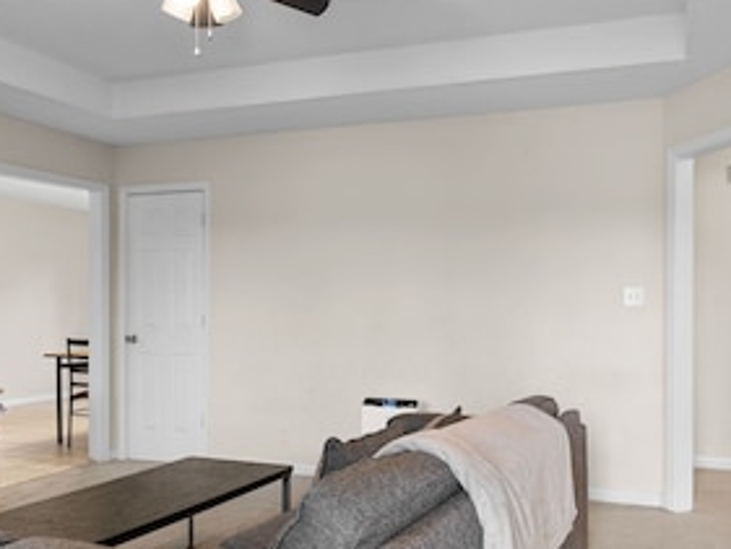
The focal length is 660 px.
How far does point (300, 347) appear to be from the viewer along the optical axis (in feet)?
15.9

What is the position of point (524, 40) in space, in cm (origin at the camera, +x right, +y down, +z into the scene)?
(89, -127, 348)

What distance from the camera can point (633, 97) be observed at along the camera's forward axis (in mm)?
3727

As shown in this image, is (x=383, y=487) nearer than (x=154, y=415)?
Yes

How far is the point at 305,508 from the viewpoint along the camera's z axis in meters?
1.43

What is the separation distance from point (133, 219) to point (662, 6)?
4137 millimetres

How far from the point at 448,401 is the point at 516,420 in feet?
6.86

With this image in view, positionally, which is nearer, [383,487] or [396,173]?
[383,487]

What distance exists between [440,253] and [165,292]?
89.3 inches

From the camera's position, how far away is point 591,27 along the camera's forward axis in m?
3.31

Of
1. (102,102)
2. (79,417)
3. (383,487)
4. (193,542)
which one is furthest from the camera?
(79,417)

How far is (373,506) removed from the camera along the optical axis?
1.41 meters

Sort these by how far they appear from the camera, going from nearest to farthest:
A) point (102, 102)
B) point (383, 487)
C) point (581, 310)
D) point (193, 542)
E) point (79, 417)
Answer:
point (383, 487) < point (193, 542) < point (581, 310) < point (102, 102) < point (79, 417)

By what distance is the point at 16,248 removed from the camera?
8.35 meters

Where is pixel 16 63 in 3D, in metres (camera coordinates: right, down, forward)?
(-1.90, -1.19, 4.21)

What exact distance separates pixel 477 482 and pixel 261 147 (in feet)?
12.4

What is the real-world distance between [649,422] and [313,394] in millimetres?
2307

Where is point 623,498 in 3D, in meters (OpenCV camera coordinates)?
(1.58, 1.36, 3.71)

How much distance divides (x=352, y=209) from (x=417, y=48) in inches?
50.3

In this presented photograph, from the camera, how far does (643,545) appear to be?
3.04m

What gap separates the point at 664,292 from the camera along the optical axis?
364cm

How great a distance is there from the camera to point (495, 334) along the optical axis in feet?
13.6
